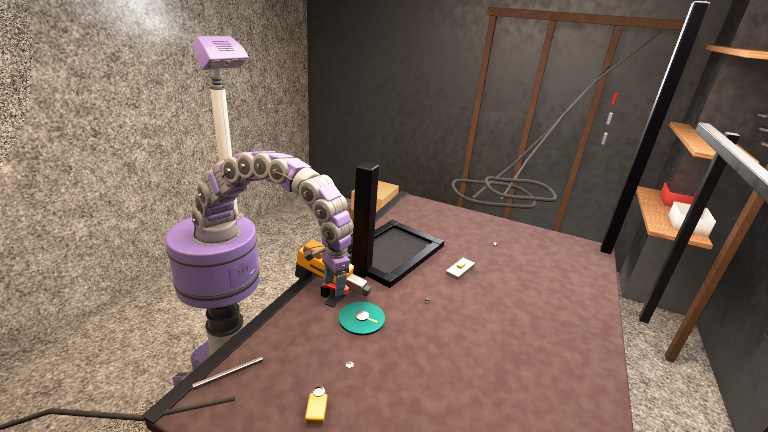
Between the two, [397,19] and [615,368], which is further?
[397,19]

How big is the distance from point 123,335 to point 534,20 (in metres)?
3.651

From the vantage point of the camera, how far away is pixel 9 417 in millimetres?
1983

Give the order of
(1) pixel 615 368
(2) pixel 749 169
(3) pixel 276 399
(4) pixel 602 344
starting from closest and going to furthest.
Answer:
(2) pixel 749 169 → (3) pixel 276 399 → (1) pixel 615 368 → (4) pixel 602 344

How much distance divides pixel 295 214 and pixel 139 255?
4.999ft

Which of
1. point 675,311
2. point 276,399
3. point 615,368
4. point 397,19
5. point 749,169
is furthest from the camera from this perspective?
point 397,19

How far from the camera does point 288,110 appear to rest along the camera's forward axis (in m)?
3.994

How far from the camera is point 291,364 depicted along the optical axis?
134.1 cm

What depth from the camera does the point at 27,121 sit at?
2075 mm

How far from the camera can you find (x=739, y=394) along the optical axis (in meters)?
2.250

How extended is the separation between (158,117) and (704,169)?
12.168 ft

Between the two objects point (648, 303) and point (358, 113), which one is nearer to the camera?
point (648, 303)

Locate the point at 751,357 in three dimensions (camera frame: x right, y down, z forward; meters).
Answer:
(1.946, 0.749, 2.113)

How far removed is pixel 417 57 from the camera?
358.6cm

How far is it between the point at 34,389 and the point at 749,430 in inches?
148.73

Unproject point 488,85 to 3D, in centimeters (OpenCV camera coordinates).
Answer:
(89.6, -111.9, 342.2)

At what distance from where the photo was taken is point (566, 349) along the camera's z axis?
1.495m

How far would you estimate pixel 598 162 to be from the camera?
3.291m

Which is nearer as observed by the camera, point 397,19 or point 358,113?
point 397,19

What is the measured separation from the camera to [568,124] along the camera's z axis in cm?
327.6

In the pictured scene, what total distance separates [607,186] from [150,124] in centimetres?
352.2

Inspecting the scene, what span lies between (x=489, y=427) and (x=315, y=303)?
2.575 ft

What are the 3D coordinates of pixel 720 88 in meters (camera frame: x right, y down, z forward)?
(2.085, -0.790, 2.473)
